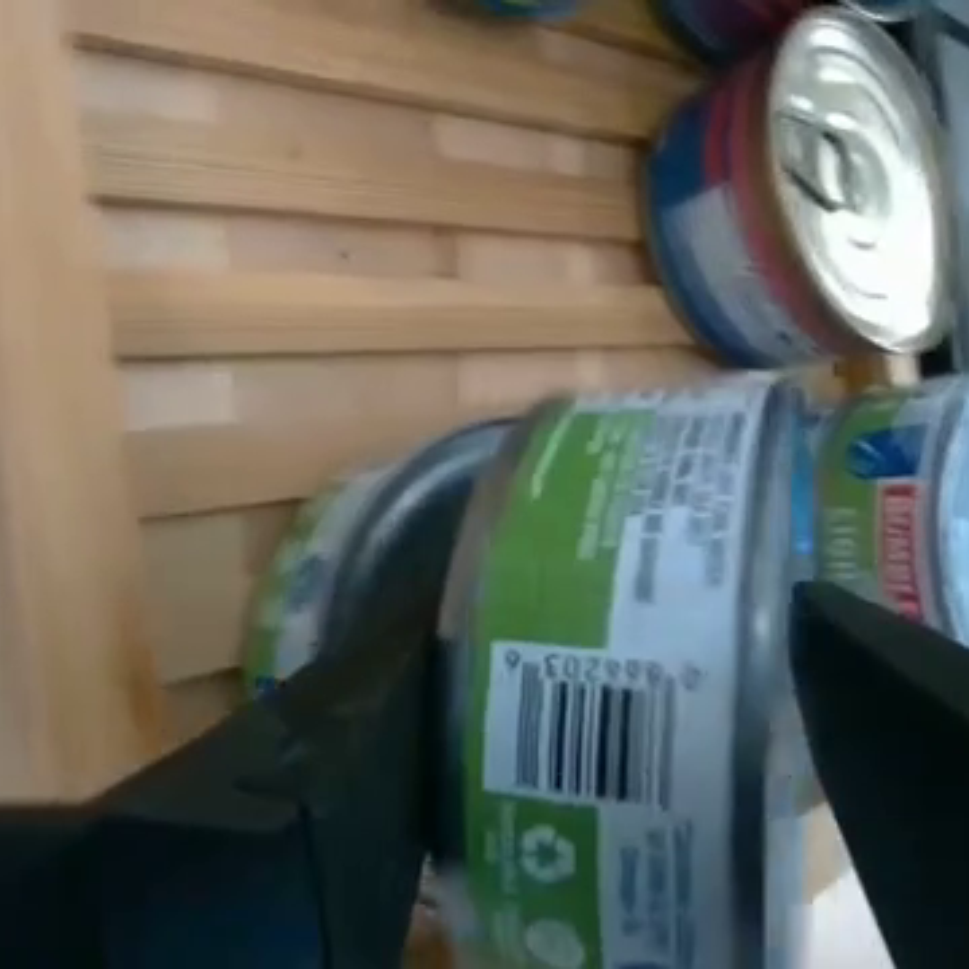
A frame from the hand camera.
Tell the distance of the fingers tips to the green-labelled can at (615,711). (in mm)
approximately 25 millimetres
